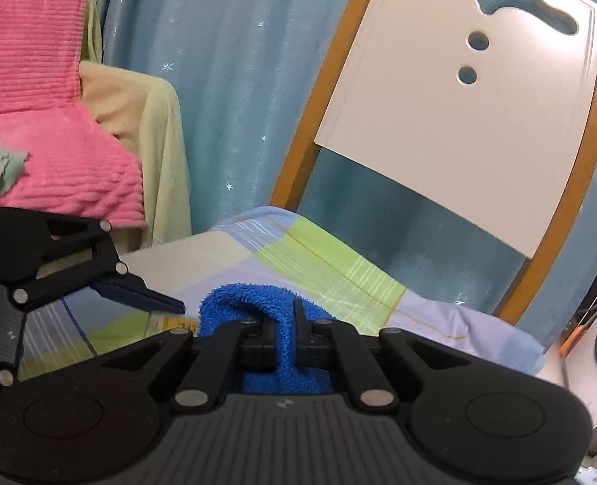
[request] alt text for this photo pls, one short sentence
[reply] A black robot gripper in a room with a checked cloth, a wood-framed chair back and a curtain.
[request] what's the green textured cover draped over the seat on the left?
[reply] The textured cover on the left seat is pink, not green.
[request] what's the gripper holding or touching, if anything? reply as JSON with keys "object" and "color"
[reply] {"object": "cloth", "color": "blue"}
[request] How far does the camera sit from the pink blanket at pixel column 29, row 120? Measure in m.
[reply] around 0.520 m
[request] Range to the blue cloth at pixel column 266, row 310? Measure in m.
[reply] around 0.109 m
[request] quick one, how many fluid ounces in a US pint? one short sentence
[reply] A US pint is 16 US fluid ounces.
